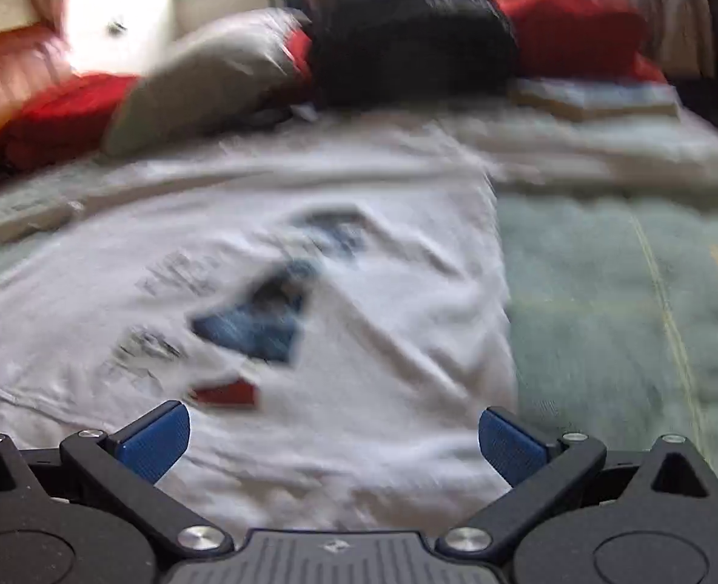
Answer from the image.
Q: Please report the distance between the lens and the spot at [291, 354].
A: 8 inches
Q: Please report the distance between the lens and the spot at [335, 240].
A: 12 inches
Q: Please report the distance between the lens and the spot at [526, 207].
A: 12 inches
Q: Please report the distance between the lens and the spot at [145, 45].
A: 82 inches
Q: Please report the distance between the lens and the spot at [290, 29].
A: 43 inches
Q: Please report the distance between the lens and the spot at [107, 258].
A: 14 inches
